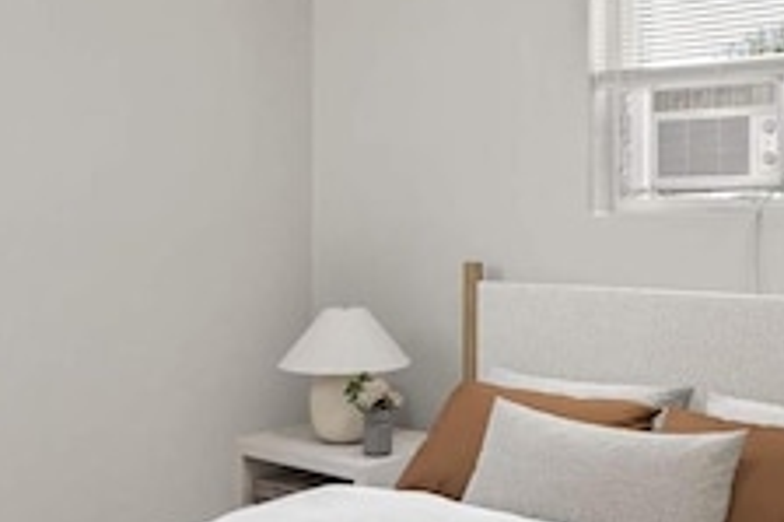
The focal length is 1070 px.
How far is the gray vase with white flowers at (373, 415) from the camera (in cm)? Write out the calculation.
Endpoints: (366, 372), (389, 455)
Real span ~ 28.7 cm
Apparent span = sqrt((389 - 366)**2 + (455 - 372)**2) = 86 px
Distance = focal length * real span / apparent span = 1070 * 28.7 / 86 = 357.1 cm
